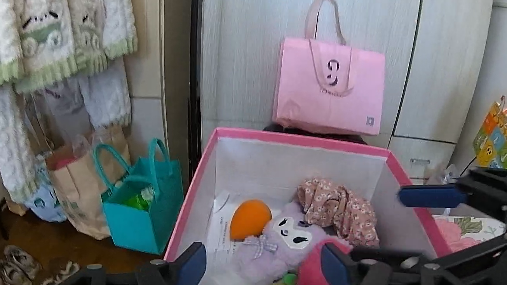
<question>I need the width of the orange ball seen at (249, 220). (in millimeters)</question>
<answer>Approx. 38 mm</answer>
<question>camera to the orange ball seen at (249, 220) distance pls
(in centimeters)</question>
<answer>Approx. 30.9 cm</answer>
